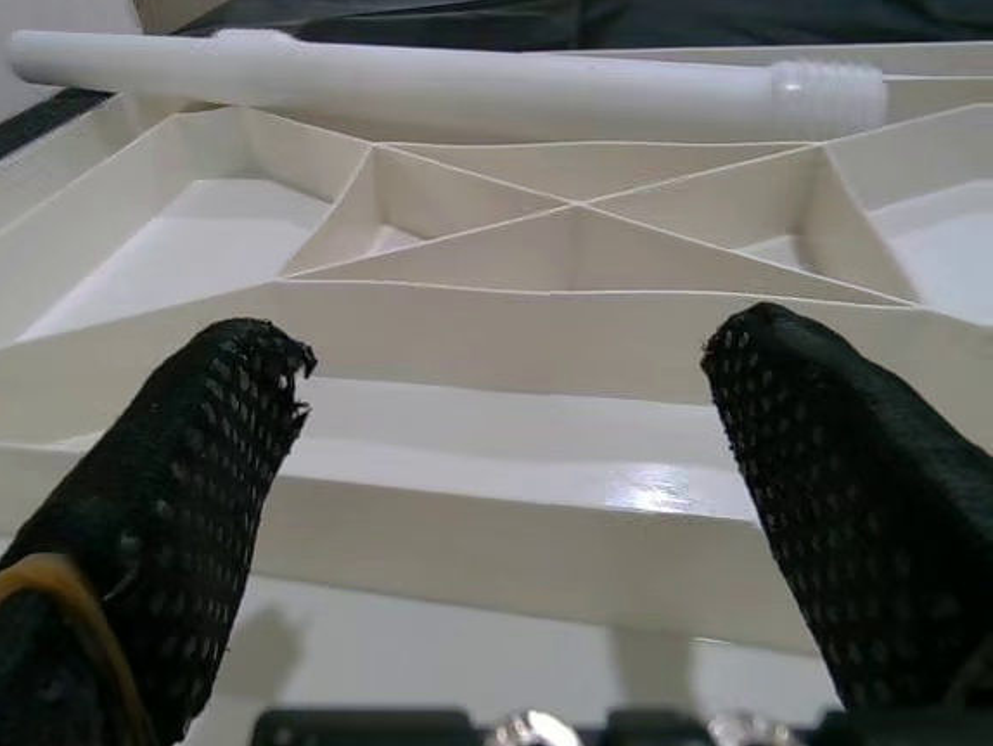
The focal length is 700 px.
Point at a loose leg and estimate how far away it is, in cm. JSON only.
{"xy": [440, 82], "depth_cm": 30.0}
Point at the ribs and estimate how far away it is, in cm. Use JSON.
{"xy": [578, 248], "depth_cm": 22.7}
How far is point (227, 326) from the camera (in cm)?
9.1
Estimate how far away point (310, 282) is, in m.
0.197
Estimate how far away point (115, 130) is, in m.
0.355
